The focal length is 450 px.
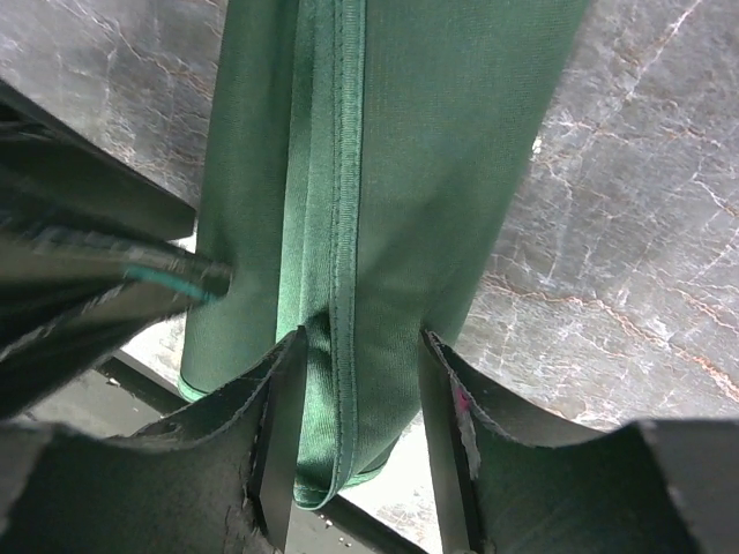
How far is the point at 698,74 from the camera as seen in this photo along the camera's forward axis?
0.117 m

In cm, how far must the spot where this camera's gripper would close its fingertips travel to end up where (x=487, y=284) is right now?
4.9

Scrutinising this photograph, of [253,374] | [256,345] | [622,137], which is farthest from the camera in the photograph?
[256,345]

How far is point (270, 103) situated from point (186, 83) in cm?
3.5

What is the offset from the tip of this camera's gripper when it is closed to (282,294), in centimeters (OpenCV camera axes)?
(-2.8, -1.5, 0.9)

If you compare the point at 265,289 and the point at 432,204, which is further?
the point at 265,289

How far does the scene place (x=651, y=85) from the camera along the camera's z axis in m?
0.120

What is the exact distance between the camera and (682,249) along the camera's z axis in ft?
0.455

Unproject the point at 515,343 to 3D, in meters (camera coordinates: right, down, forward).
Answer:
(0.055, 0.024, 0.167)

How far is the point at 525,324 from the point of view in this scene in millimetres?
163

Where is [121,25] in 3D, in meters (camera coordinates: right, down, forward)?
(-0.078, -0.080, 0.141)

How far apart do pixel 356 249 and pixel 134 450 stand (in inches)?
4.01

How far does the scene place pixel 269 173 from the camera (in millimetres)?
142

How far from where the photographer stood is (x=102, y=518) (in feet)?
0.132

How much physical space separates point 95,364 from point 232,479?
0.082m

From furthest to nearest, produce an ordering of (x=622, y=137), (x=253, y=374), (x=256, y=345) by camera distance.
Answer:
(x=256, y=345), (x=622, y=137), (x=253, y=374)

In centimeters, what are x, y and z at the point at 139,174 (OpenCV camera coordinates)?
(-7.0, -3.2, 13.8)

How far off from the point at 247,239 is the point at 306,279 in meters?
0.024

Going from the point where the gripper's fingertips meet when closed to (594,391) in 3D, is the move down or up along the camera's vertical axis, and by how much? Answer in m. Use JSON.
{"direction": "down", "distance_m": 0.022}

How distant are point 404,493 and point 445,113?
179 mm

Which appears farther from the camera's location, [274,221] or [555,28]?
[274,221]

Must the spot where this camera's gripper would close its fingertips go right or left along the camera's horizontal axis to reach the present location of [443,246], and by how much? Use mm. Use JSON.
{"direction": "right", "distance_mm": 25}

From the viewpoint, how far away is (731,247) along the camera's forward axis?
13.5 centimetres

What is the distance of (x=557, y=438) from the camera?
6.5 cm

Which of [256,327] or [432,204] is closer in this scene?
[432,204]

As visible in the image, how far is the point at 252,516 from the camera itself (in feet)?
0.256

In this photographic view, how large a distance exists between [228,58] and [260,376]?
0.090m
